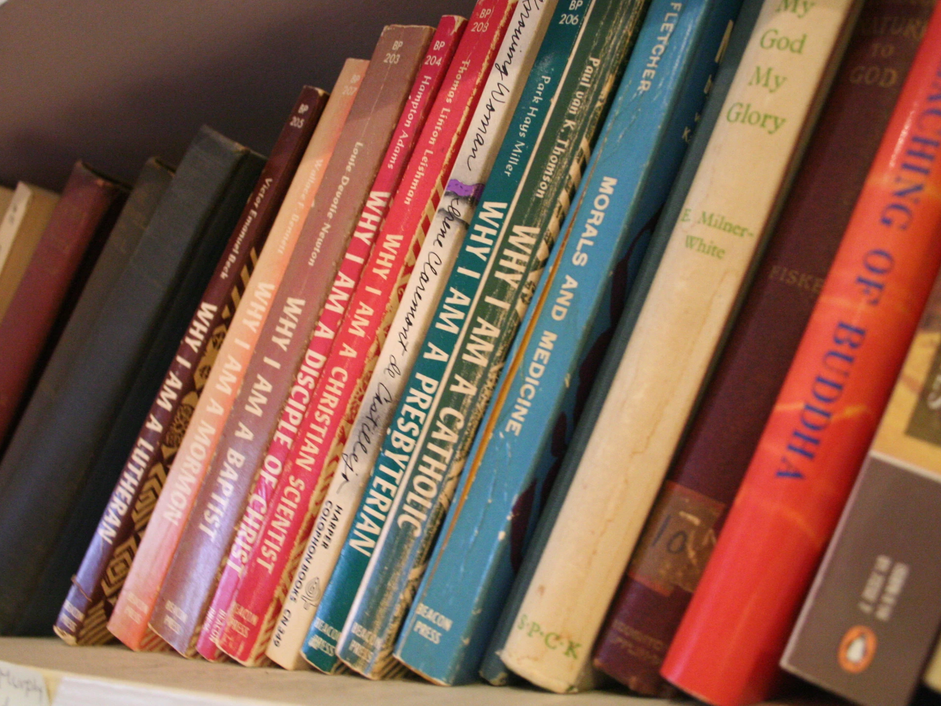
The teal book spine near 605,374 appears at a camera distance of 0.22 metres.
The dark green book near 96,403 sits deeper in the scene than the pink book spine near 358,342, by 0.04 metres.
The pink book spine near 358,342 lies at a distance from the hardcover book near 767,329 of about 0.11 metres.
